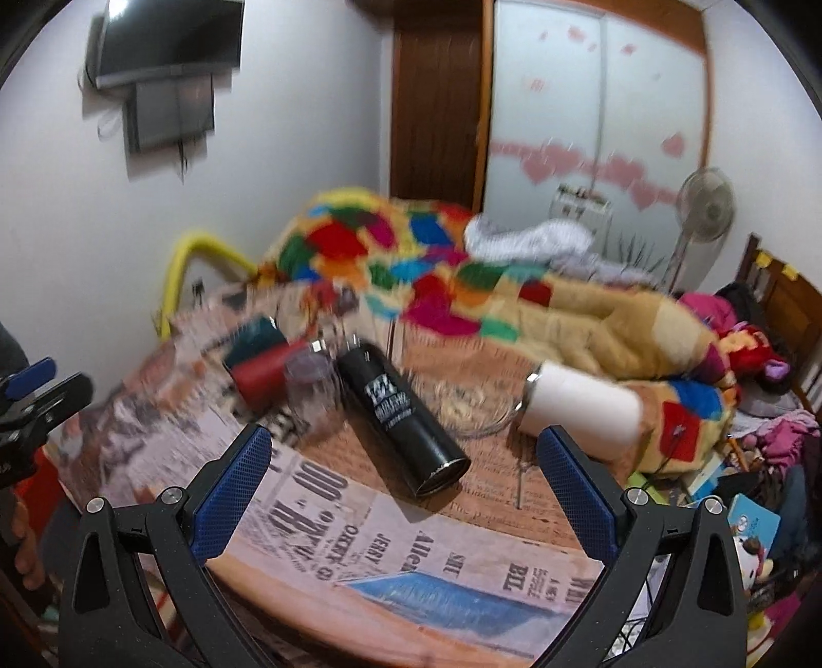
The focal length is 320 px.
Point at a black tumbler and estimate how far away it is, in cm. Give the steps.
Position in the image: (397, 416)
Endpoints: (378, 432), (422, 400)
Size in pixels = √((422 - 378)² + (432 - 400)²) = 54 px
Physical size ≈ 5.5 cm
Depth = focal length · physical size / size in pixels = 320 · 5.5 / 54 = 32.6 cm
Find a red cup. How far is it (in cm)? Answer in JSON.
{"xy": [265, 377], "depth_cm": 36.3}
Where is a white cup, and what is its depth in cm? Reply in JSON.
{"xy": [580, 405], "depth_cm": 28.6}
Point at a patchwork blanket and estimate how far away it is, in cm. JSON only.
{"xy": [436, 277], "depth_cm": 76.9}
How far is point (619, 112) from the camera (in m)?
1.227
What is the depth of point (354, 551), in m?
0.250
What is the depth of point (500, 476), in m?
0.310
